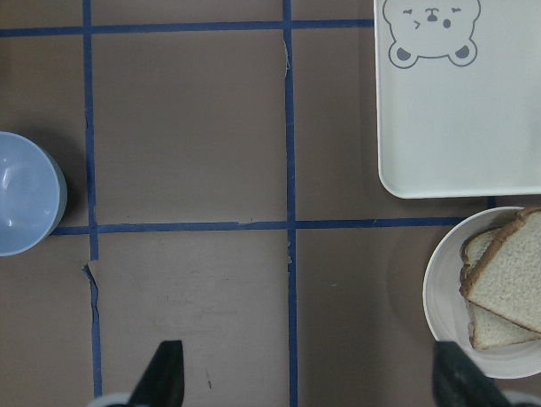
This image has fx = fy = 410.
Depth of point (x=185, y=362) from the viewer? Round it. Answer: 51cm
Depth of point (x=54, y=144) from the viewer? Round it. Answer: 50cm
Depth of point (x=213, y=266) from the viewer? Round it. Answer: 50cm
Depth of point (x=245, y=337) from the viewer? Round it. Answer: 51cm
